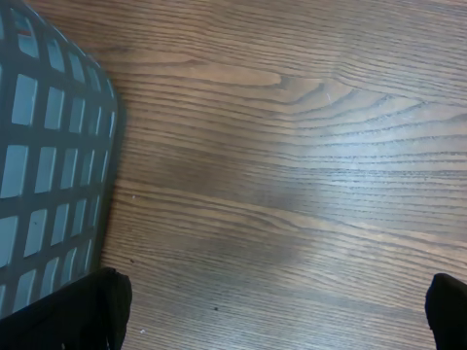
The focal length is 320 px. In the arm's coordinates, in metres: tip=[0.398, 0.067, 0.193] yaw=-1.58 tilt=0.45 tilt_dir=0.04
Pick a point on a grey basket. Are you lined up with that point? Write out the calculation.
Grey basket: at (19, 145)
Going straight down, the gripper lands at: (277, 211)
Error right in the picture ~ -0.125 m
Error up in the picture ~ 0.047 m
Picture right, in the arm's axes = (cos(yaw), sin(yaw)) = (cos(-1.58), sin(-1.58)) = (-0.009, -1.000)
Picture up, in the arm's axes = (-sin(yaw), cos(yaw)) = (1.000, -0.009)
Move = error right * picture right + error up * picture up = -0.125 * (-0.009, -1.000) + 0.047 * (1.000, -0.009) = (0.048, 0.125) m
New position = tip + move = (0.398, 0.067) + (0.048, 0.125) = (0.446, 0.192) m
Length of the move = sqrt(0.048**2 + 0.125**2) = 0.134 m
Lined up (within 0.02 m)? 0.134 >= 0.02, so no
